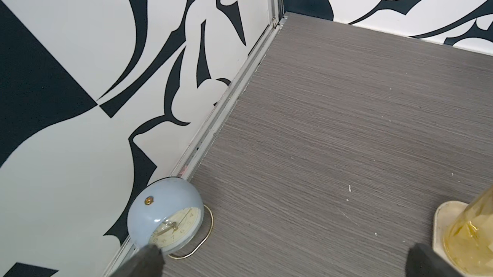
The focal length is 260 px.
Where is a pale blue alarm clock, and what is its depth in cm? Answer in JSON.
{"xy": [165, 212], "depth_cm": 29.5}
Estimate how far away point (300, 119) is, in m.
0.465
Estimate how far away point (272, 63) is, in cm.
55.4
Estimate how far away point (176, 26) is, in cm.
39.0
